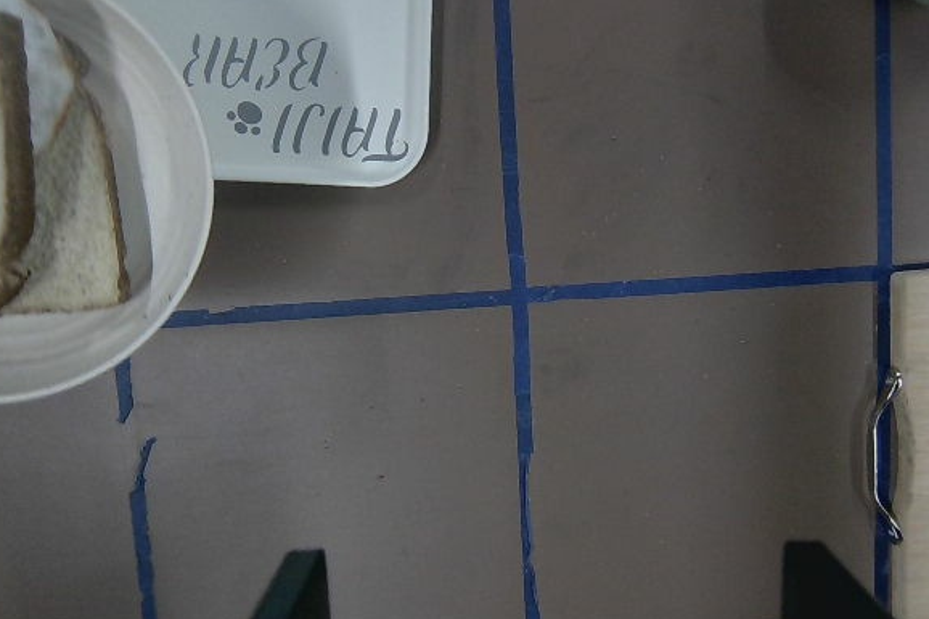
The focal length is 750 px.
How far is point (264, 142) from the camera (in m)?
0.44
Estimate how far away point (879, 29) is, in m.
0.46
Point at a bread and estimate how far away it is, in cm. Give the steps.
Position in the image: (4, 116)
Endpoints: (5, 15), (5, 303)
Size in the image = 303 - 15 = 288 px
Physical size ≈ 13.4 cm
Distance from the camera = focal length × physical size / size in the image = 750 × 13.4 / 288 = 34.9 cm
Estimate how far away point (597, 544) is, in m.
0.48
